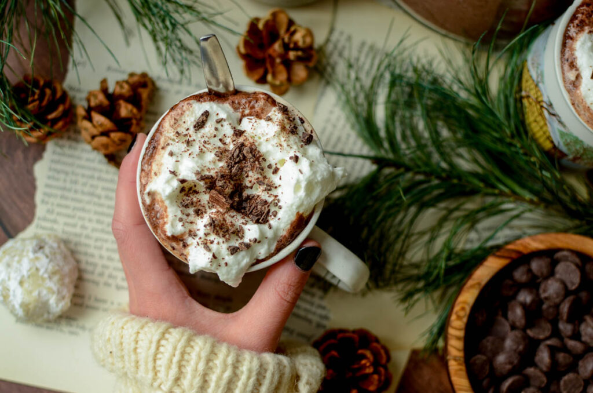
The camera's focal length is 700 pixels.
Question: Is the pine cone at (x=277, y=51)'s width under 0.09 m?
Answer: Yes.

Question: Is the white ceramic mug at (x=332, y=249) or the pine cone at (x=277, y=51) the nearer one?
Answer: The white ceramic mug.

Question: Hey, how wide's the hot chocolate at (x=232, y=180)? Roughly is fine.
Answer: 0.08 m.

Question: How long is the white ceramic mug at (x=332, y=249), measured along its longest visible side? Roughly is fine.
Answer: 0.12 m.

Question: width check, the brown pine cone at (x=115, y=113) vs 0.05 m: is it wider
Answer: No.

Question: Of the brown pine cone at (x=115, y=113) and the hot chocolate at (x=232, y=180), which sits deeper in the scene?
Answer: The brown pine cone.

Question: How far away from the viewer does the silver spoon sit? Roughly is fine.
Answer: 0.31 m.

